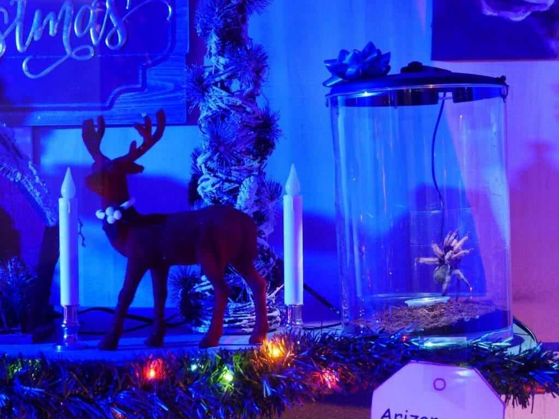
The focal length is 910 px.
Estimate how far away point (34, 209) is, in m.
1.14
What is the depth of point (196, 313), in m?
1.10
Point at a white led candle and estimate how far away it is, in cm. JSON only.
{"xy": [293, 241], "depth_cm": 104.8}
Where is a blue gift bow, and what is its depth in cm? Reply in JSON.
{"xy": [357, 65], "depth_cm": 105.7}
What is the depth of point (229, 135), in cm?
107.0
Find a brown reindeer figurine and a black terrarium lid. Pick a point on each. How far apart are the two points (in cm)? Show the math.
Brown reindeer figurine: at (170, 241), depth ≈ 99.6 cm
Black terrarium lid: at (404, 82), depth ≈ 101.6 cm
Difference in the image plane ≈ 31.3 cm
Depth difference = 101.6 − 99.6 = 2.0 cm
Total distance = √(difference in the image plane² + depth difference²) = √(31.3² + 2.0²) = 31.4 cm
